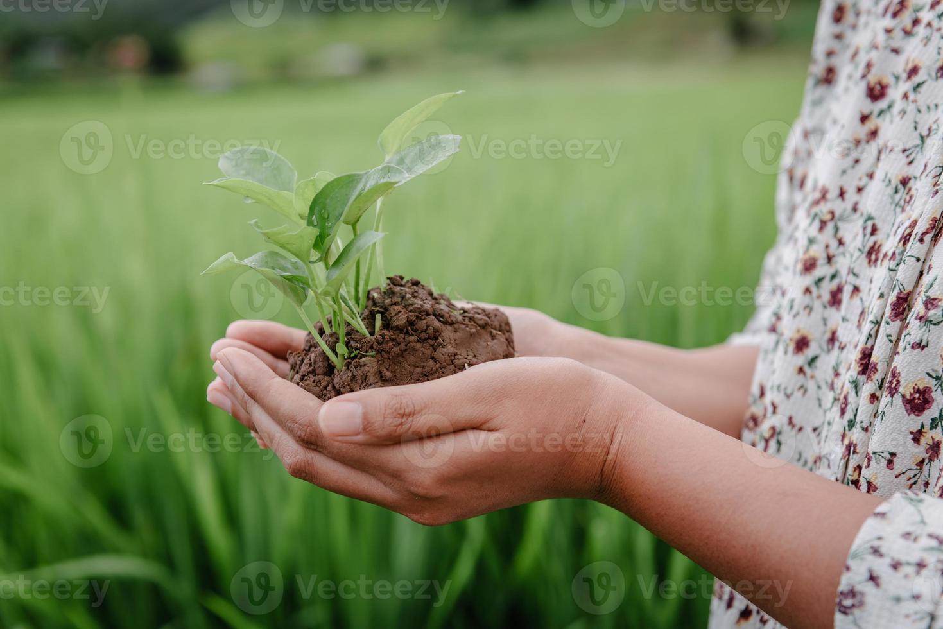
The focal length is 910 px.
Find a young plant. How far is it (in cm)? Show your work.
Location: (323, 220)
Opposite edges: (276, 287), (456, 92)
Span in pixels = √((456 − 276)² + (287 − 92)²) = 265 px
Actual span ≈ 10.8 cm
Distance from the camera = focal length × actual span ÷ span in pixels = 910 × 10.8 ÷ 265 = 37.1 cm
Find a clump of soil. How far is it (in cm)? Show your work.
Location: (404, 341)
Opposite edges: (291, 368), (506, 319)
Span in pixels = √((506 − 291)² + (368 − 319)²) = 221 px
Actual span ≈ 9.7 cm
Distance from the camera = focal length × actual span ÷ span in pixels = 910 × 9.7 ÷ 221 = 39.9 cm
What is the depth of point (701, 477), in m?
0.34
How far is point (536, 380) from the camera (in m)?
0.35
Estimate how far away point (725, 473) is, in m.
0.34
